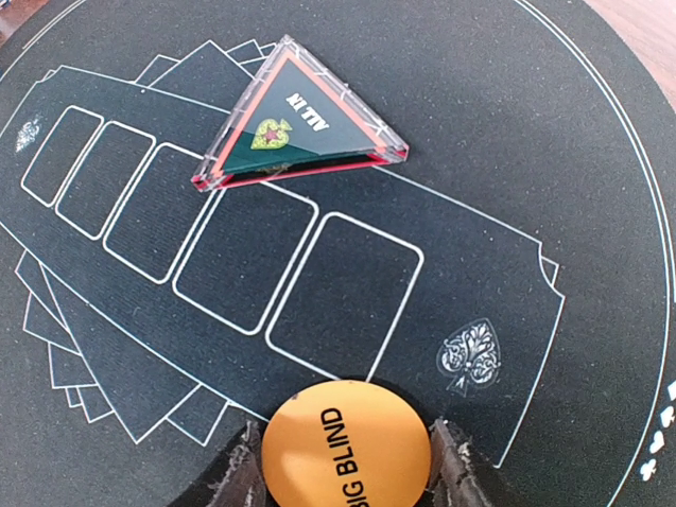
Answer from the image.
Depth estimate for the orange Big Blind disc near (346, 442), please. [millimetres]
Approx. 89 mm.
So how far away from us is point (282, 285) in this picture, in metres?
Approx. 0.107 m.
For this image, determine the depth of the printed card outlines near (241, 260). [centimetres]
Approx. 10.9 cm.
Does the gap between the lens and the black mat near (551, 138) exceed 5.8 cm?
Yes.
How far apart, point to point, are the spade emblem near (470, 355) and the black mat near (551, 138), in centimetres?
Approx. 8.7 cm.
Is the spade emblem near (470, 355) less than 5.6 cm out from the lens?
No.
